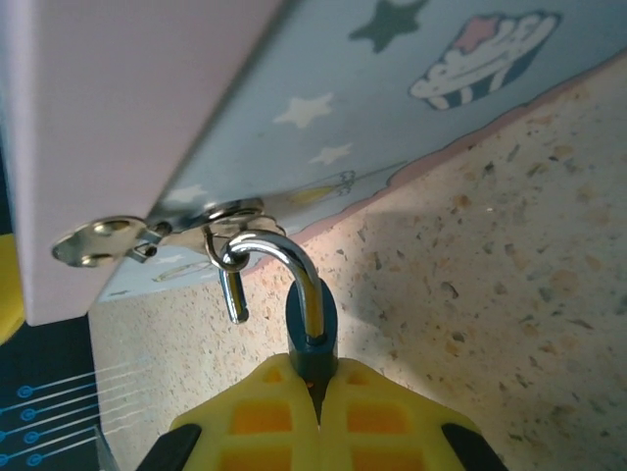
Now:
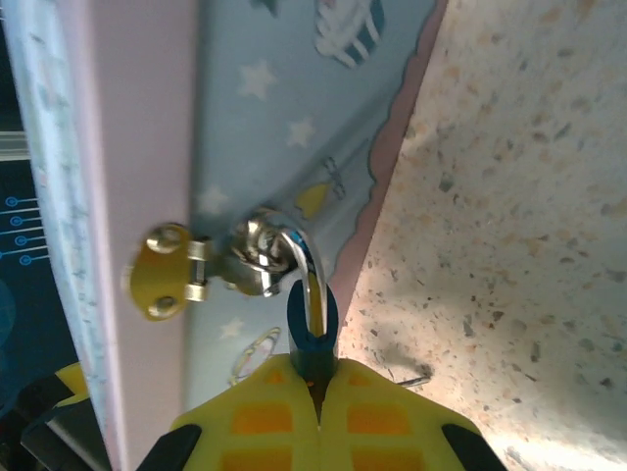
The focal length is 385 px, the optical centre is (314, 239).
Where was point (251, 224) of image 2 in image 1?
moved
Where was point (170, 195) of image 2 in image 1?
moved
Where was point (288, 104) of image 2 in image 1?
moved
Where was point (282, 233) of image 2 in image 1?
moved
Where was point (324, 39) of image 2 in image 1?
moved
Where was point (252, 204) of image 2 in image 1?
moved
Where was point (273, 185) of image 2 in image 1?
moved
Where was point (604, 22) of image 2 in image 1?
out of view
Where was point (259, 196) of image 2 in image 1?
moved
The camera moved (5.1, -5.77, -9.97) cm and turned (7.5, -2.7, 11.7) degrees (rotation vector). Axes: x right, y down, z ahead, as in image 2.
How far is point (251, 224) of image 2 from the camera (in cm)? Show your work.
In image 1: it moved, so can't triangulate
Depth ≈ 7.8 cm
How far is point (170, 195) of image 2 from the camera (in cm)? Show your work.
In image 1: it moved, so can't triangulate
Depth ≈ 6.5 cm
